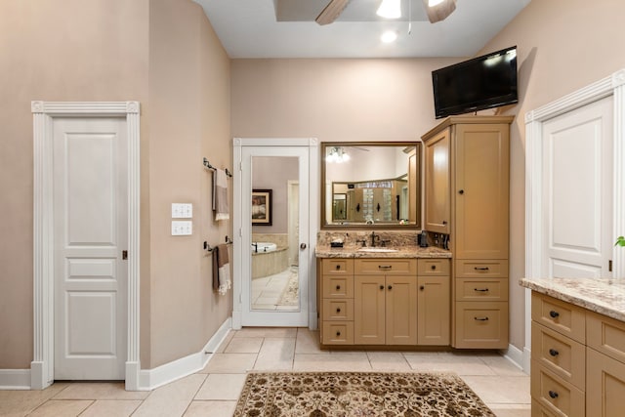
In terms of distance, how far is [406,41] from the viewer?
307 cm

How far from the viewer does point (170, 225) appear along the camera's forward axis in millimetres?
2357

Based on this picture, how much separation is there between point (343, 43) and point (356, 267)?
232 centimetres

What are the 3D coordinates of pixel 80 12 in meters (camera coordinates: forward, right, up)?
(2.27, -1.79, 1.51)

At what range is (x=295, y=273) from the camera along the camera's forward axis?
3469 mm

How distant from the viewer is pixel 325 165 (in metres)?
3.43

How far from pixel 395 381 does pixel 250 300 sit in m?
1.81

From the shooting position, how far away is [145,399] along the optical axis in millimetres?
2137

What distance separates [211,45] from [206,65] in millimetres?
284

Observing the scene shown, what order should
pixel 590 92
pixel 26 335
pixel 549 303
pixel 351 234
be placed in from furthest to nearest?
1. pixel 351 234
2. pixel 26 335
3. pixel 590 92
4. pixel 549 303

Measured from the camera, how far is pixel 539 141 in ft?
8.00

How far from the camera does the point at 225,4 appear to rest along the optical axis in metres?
2.53

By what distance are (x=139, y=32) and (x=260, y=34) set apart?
1.14 metres

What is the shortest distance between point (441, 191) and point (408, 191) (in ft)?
1.59

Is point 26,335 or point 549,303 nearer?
point 549,303

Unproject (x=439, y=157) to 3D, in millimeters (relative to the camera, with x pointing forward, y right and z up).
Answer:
(2988, 1290, 514)

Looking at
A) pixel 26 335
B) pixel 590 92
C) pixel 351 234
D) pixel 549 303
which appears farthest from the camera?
pixel 351 234

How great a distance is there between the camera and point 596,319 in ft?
4.14

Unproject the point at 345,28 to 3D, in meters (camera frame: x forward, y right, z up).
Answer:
(2.87, 0.32, 1.74)

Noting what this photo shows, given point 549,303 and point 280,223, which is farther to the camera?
point 280,223

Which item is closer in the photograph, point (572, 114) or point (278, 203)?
point (572, 114)

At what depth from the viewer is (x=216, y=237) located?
297 centimetres

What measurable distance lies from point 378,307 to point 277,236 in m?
1.37
